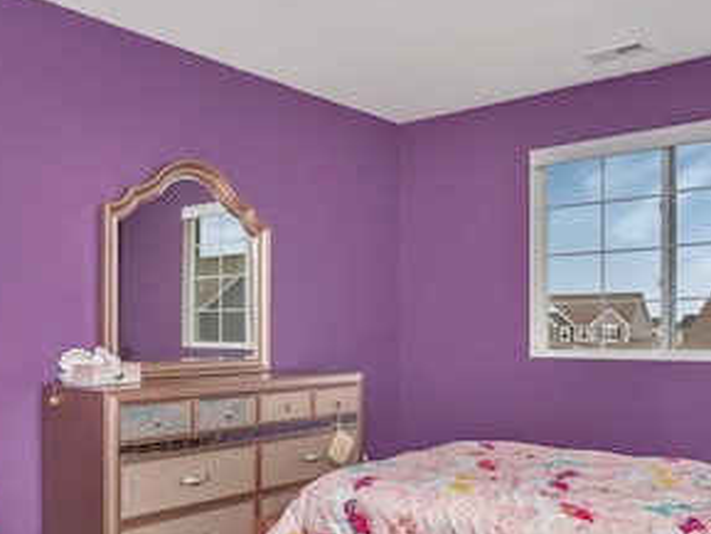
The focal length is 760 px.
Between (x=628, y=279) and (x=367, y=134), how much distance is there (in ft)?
6.18

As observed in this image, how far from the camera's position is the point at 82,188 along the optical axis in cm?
347

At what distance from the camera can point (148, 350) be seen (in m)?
3.57

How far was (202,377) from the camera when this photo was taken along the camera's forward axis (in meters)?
3.75

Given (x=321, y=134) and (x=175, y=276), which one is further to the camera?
(x=321, y=134)

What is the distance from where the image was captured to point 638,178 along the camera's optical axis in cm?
409

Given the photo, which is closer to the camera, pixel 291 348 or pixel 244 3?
pixel 244 3

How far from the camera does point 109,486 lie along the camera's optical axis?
9.74 ft

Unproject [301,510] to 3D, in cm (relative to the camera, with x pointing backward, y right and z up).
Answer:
(-236, -17, -77)

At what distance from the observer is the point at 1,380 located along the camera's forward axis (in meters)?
3.16

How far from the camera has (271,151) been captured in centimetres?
431

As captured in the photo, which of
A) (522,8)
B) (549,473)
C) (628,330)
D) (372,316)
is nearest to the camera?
(549,473)

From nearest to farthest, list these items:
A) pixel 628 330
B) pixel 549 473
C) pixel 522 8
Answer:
pixel 549 473 → pixel 522 8 → pixel 628 330

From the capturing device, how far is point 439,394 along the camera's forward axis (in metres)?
4.81

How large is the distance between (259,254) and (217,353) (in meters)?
0.59

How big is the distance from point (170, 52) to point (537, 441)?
2856mm

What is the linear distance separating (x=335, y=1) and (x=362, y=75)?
944 millimetres

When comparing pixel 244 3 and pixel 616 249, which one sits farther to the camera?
pixel 616 249

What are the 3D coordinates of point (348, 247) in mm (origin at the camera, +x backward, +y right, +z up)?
(-4723, -35, 112)

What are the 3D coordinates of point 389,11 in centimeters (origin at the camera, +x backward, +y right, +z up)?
(-338, 16, 110)

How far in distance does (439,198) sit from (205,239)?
166 centimetres

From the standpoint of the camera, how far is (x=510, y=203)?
4.53 m

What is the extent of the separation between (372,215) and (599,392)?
5.93 ft
